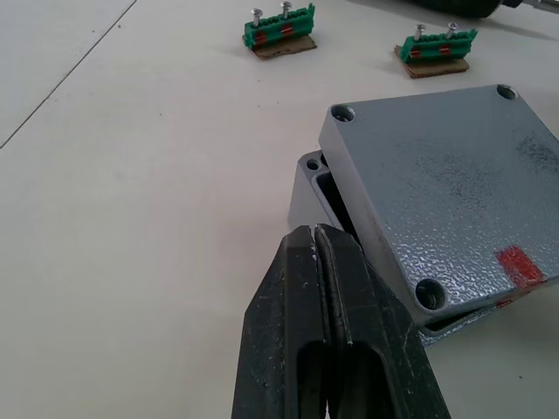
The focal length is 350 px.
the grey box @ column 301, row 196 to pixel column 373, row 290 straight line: 5.8 centimeters
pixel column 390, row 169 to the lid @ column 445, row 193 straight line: 1.7 centimeters
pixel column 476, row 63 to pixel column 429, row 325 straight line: 20.3 centimeters
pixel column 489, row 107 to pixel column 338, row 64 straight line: 11.6 centimeters
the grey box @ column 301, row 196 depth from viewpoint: 12.0 centimeters
